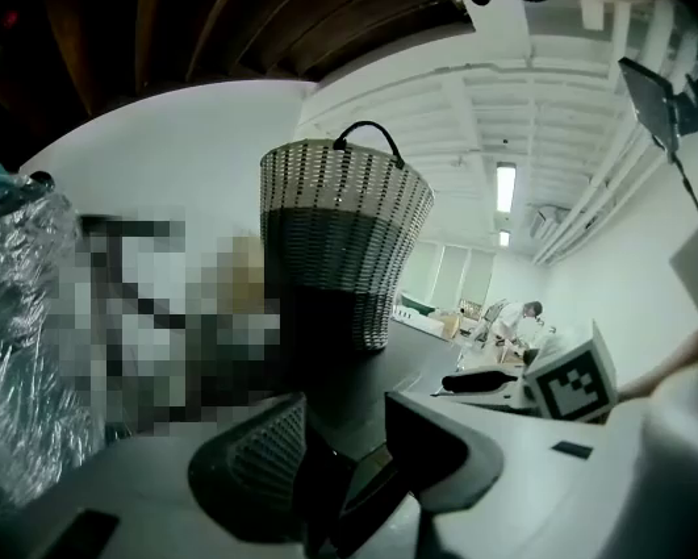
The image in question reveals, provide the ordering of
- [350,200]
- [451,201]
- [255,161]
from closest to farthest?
1. [350,200]
2. [255,161]
3. [451,201]

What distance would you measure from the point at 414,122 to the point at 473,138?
24.98 inches

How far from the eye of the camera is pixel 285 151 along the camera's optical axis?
355 mm

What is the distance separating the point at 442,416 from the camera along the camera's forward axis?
6.2cm

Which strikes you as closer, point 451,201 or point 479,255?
point 451,201

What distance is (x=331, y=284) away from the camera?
37.9 cm

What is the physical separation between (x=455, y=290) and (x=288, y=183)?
19.396ft

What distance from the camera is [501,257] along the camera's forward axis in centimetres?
452.5

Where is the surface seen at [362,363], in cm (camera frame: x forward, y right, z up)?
(38.4, 2.7, -17.2)

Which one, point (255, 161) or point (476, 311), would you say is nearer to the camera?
point (255, 161)

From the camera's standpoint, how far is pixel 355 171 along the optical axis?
35.2 cm

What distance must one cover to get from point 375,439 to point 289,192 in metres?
0.428

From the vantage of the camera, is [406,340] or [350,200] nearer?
[350,200]

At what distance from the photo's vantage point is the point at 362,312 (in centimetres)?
41.1

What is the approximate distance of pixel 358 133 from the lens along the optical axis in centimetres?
219.2

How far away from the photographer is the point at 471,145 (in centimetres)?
157.5

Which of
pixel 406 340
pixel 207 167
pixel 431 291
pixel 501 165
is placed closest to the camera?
pixel 406 340

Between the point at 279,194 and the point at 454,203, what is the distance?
3718mm

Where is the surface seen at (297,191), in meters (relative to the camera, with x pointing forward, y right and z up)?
(0.359, -0.097, 0.170)

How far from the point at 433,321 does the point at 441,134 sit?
2974mm

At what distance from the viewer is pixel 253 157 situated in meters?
1.239

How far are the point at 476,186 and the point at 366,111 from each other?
186.5 centimetres

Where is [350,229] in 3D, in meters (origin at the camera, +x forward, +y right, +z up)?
(0.367, 0.003, 0.094)
